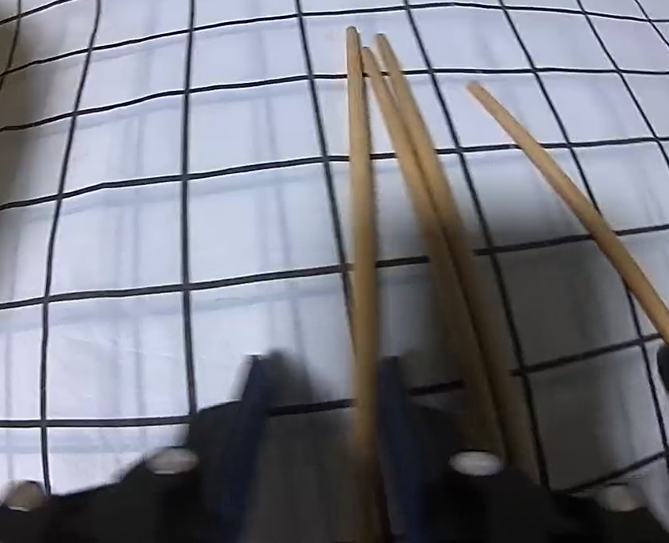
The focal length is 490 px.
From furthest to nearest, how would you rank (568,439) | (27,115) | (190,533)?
(27,115) > (568,439) > (190,533)

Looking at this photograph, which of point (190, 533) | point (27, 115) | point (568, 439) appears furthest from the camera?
point (27, 115)

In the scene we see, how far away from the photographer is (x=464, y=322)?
0.135 metres

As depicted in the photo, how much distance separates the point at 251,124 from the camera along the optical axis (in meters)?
0.161

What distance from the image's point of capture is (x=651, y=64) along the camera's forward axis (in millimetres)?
181

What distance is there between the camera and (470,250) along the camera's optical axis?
0.145 m

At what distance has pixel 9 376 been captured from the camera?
0.404ft

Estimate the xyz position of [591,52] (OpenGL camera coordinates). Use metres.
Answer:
(0.118, 0.098, -0.182)

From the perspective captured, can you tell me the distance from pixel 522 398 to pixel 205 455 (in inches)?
3.54

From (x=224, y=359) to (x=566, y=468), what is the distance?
0.102 meters

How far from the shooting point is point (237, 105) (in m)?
0.164

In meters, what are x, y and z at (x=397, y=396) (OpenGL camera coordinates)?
(0.014, -0.027, -0.103)

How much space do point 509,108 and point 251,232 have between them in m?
0.107

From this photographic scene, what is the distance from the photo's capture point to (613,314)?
0.453 feet

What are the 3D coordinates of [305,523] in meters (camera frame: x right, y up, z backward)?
(-0.007, -0.065, -0.114)

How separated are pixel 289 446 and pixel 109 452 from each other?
51 millimetres

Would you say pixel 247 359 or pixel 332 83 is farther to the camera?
pixel 332 83

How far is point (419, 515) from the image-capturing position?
0.072m

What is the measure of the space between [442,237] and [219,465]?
0.096 meters

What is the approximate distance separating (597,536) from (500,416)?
0.064 metres

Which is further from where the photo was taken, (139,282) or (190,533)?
(139,282)

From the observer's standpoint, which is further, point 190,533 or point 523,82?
point 523,82

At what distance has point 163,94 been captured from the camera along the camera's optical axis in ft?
0.542
